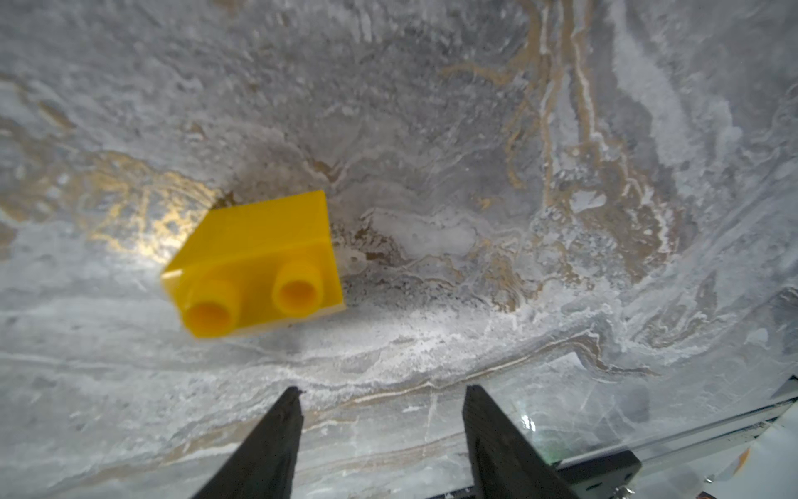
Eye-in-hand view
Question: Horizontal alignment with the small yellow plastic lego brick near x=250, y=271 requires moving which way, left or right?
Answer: I'd say left.

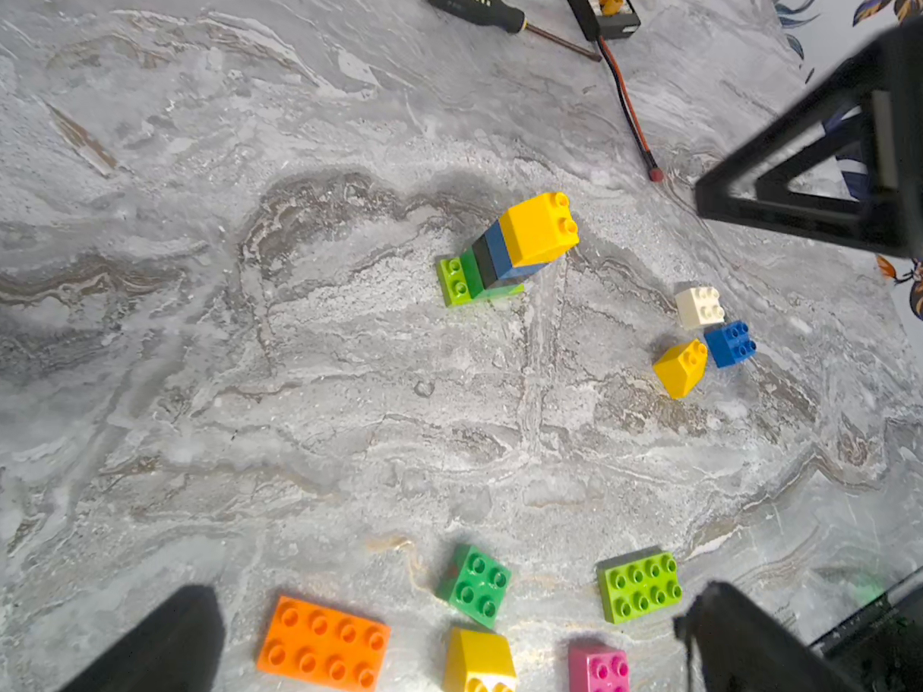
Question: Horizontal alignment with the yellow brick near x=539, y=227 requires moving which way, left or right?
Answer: I'd say right.

